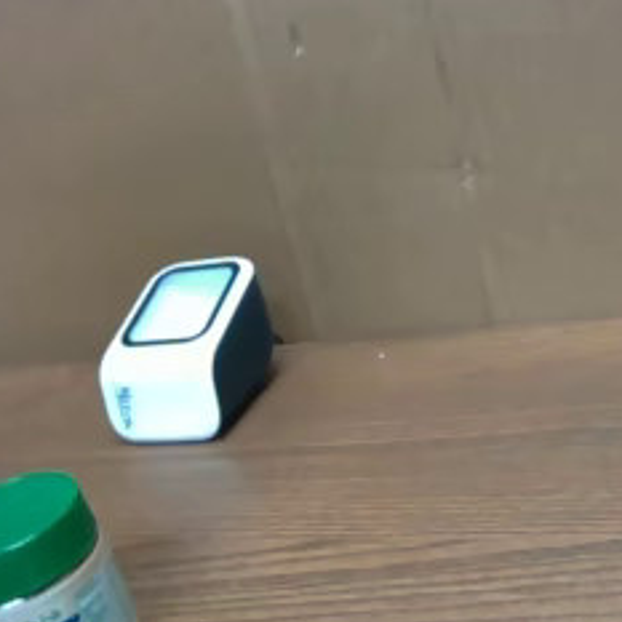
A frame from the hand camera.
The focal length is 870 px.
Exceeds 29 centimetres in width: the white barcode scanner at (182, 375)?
nope

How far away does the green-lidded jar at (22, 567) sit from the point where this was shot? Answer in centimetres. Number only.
34

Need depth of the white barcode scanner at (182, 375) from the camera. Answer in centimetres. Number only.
56

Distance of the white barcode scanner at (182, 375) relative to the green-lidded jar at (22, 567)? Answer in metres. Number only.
0.23

